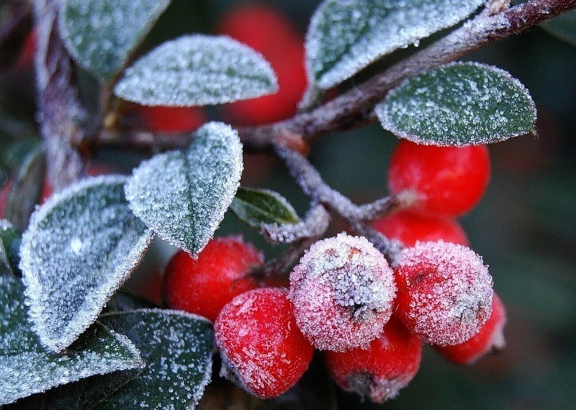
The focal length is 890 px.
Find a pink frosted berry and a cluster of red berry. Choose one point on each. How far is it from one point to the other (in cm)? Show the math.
Pink frosted berry: pixel (342, 293), depth ~ 6.4 cm
Cluster of red berry: pixel (357, 290), depth ~ 6.4 cm
Offset in the image plane ~ 0.1 cm
Depth offset = 6.4 - 6.4 = 0.0 cm
Distance = sqrt(offset in the image plane**2 + depth offset**2) = sqrt(0.1**2 + 0.0**2) = 0.1 cm
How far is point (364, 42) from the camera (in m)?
0.078
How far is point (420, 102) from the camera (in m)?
0.072
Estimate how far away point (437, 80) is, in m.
0.073
